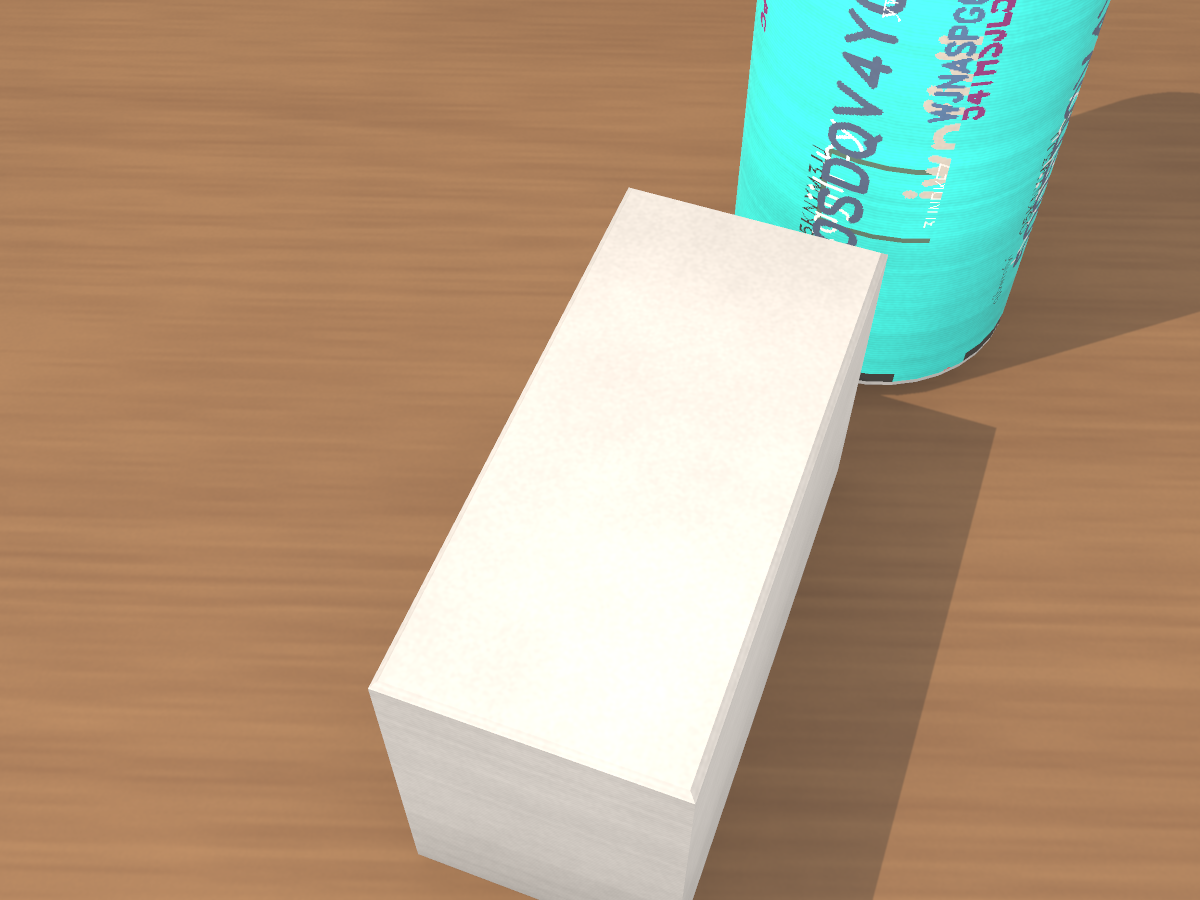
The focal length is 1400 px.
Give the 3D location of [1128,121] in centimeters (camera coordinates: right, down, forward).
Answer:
(11.5, -7.1, 30.5)

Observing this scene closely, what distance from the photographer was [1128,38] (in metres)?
0.322

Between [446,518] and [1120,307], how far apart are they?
0.137 meters

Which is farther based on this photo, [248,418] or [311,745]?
[248,418]

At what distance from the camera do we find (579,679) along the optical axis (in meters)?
0.164

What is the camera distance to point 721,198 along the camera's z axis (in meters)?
0.291

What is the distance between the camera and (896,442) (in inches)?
10.01

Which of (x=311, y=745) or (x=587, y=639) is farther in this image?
(x=311, y=745)

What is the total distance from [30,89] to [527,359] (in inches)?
5.41

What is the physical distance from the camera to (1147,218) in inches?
11.32

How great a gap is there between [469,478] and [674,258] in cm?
6.6

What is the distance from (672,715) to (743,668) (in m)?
0.011

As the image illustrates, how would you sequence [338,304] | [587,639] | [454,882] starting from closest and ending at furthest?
1. [587,639]
2. [454,882]
3. [338,304]

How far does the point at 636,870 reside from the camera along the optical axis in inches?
7.07

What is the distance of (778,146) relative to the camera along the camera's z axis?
0.227 meters

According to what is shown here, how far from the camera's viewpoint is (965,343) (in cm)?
25.4

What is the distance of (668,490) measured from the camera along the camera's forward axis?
18.0 centimetres

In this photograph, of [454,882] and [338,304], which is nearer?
[454,882]

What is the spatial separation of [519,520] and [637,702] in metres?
0.029

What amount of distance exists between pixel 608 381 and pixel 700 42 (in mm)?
157

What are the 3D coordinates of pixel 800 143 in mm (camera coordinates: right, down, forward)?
(32, -48, 222)

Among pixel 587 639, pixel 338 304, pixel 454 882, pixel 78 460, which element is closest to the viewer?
pixel 587 639

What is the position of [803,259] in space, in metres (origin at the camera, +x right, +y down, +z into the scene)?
(0.030, -0.028, 0.203)
